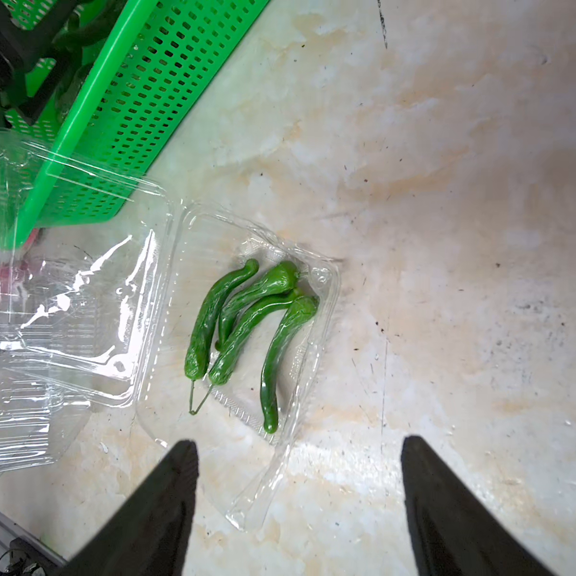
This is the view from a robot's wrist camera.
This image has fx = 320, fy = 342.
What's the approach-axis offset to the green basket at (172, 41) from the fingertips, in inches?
Approximately 8.2 in
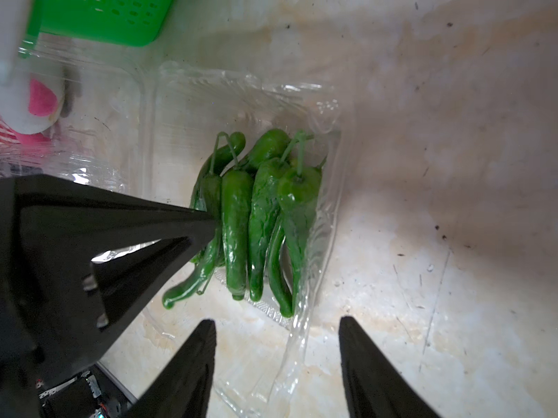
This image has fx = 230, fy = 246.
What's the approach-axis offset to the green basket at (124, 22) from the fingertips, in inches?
Approximately 6.4 in
